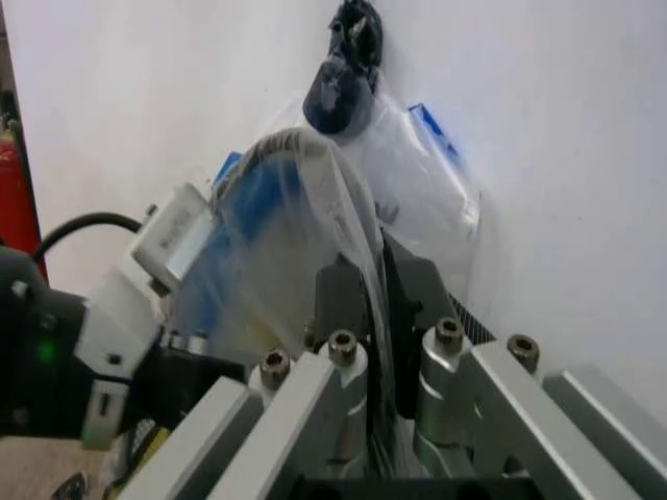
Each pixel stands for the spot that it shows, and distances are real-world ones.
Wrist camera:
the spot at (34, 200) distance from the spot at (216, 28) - 64.0 cm
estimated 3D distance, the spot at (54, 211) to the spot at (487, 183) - 86.7 cm
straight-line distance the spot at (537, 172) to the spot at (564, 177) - 2.3 cm
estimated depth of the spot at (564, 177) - 32.2 cm
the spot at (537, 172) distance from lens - 33.1 cm
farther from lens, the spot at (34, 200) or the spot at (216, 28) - the spot at (34, 200)
